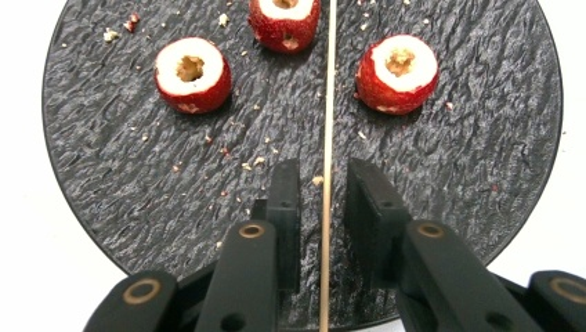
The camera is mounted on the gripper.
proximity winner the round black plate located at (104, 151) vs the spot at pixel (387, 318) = the spot at pixel (387, 318)
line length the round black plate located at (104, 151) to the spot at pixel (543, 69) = 17.9 centimetres
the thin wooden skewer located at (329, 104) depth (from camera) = 13.1 centimetres
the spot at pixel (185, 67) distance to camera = 12.0 centimetres
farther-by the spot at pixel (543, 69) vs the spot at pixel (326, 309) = 2.2 centimetres
